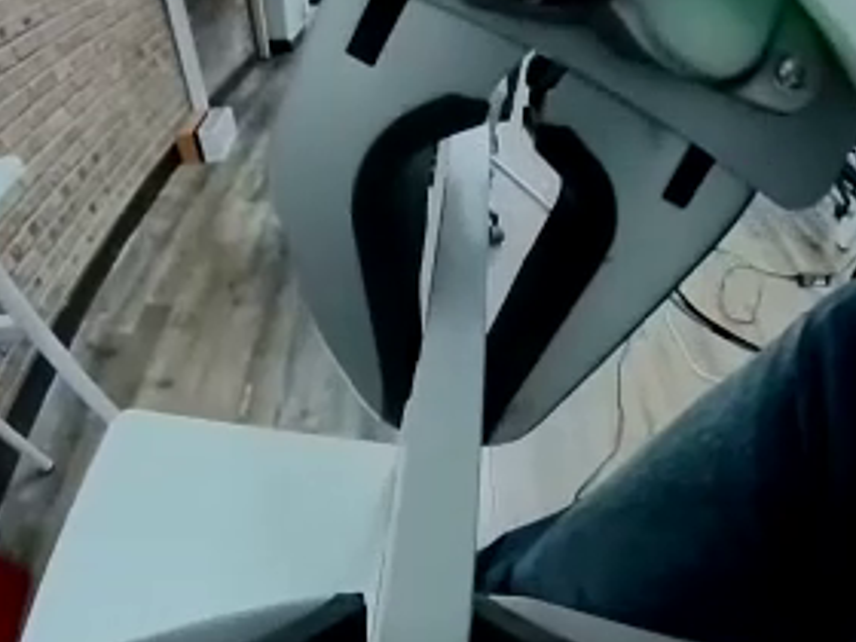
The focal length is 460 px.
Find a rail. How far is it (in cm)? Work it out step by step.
Location: (429, 469)
Edge pixels: (381, 583), (473, 590)
Span in the image = √((473 − 381)² + (590 − 583)²) = 92 px
Actual span ≈ 1.8 cm
Distance from the camera = focal length × actual span / span in the image = 460 × 1.8 / 92 = 9.0 cm
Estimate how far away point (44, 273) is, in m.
1.078
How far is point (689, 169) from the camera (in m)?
0.080
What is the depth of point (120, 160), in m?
1.370
